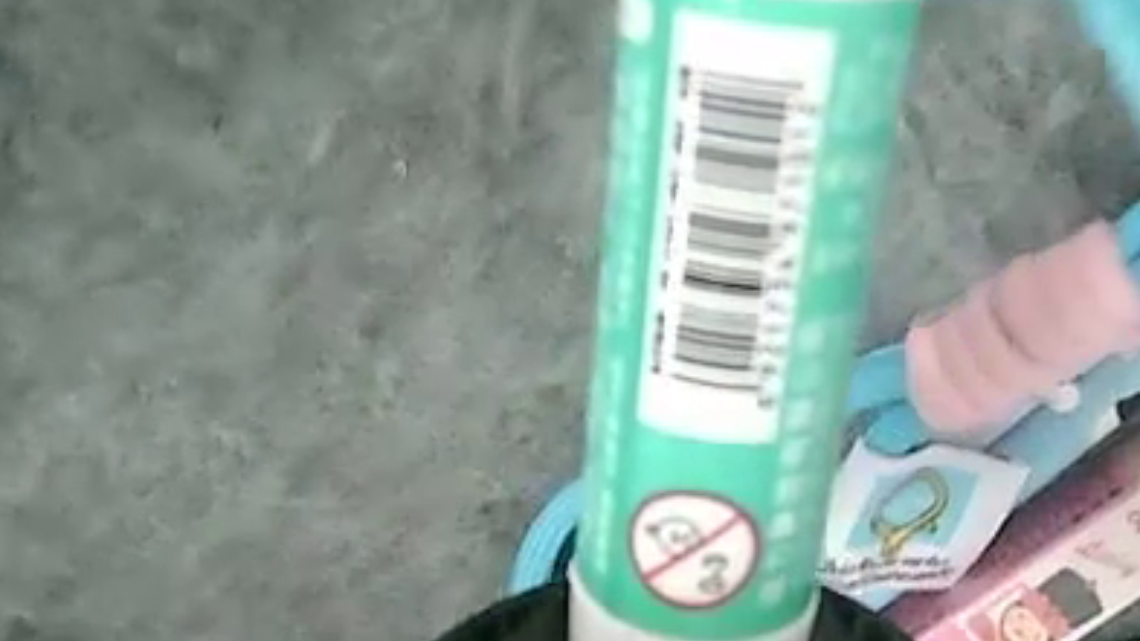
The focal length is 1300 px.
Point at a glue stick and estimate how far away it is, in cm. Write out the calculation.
Location: (752, 216)
Edge pixels: (597, 281), (859, 318)
Size in the image = √((859 − 597)² + (318 − 281)²) = 265 px
True size ≈ 2.1 cm
Depth = focal length × true size / size in the image = 1300 × 2.1 / 265 = 10.3 cm
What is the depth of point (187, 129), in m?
0.186
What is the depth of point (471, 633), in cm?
12.0
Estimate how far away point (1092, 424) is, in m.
0.193
